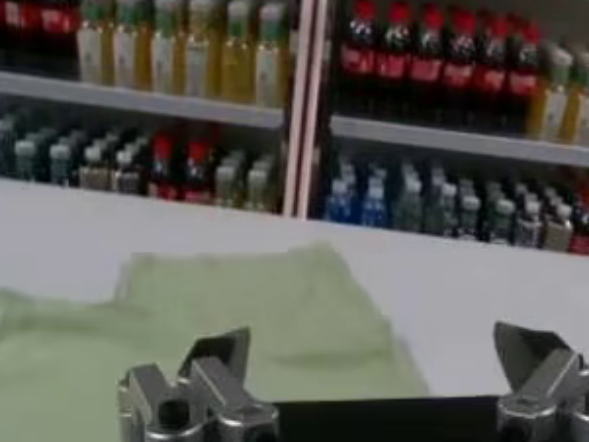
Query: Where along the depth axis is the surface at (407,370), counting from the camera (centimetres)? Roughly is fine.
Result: 39 cm
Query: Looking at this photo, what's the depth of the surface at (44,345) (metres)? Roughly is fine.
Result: 0.40 m
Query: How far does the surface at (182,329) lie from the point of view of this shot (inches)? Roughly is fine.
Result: 17 in
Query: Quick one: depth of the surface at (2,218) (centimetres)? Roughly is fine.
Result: 56 cm
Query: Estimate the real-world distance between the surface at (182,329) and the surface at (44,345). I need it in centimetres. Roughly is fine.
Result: 8 cm
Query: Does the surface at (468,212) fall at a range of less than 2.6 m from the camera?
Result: Yes
